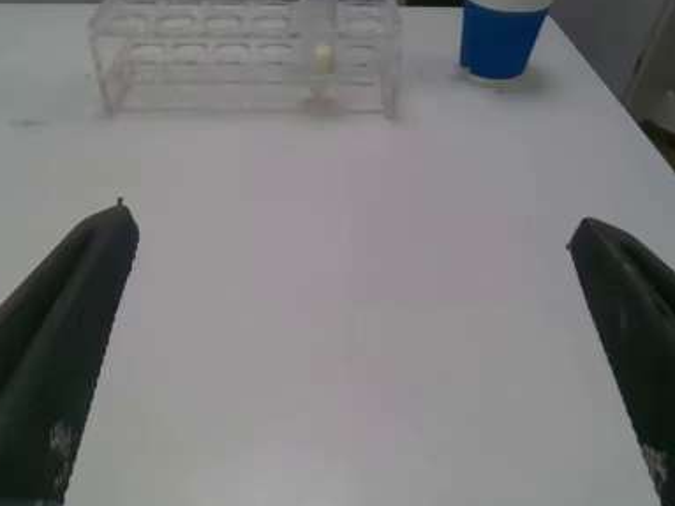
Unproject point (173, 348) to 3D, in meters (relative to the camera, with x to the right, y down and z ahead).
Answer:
(-0.087, 0.050, 0.297)

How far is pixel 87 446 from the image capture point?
255 mm

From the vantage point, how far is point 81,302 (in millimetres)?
93

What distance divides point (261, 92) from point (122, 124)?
0.379ft

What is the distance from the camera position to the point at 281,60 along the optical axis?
0.447 metres

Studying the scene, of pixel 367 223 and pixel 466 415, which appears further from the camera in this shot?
pixel 367 223

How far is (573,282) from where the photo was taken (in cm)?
34.3

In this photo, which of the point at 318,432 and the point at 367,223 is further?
the point at 367,223

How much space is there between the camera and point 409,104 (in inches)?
19.26

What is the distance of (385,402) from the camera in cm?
27.9

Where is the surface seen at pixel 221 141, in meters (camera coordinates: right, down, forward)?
(-0.090, -0.085, 0.437)

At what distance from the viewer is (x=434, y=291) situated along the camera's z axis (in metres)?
0.333

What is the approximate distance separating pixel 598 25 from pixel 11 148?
4.999ft

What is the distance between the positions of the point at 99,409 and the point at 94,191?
0.579 ft

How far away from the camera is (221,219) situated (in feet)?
1.216

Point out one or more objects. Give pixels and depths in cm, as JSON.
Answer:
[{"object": "white-pigment tube", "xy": [318, 13], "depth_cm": 43.6}, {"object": "cup", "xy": [506, 20], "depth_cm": 47.4}, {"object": "rack", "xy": [203, 41], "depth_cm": 44.2}]

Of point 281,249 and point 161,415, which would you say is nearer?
point 161,415

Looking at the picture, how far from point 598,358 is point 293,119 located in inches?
11.31
